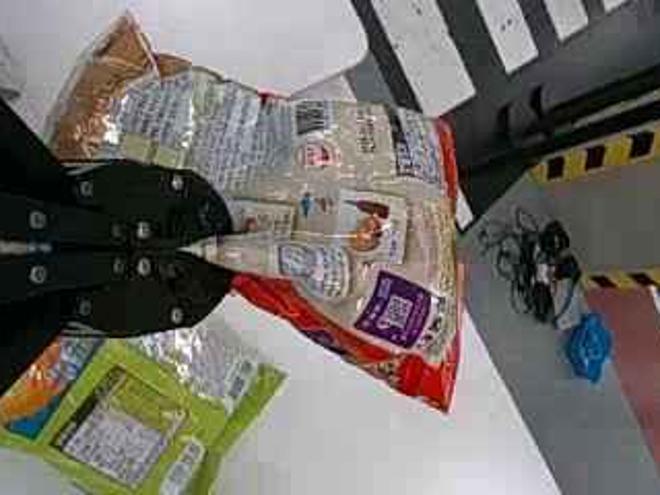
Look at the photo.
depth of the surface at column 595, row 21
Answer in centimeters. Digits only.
289.9
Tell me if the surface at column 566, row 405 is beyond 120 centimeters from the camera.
yes
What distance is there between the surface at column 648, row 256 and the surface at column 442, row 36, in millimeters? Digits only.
1354
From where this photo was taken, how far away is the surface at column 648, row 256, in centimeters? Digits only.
190.0
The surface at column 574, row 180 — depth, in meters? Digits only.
2.006
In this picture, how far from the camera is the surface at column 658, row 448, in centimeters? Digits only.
252.3
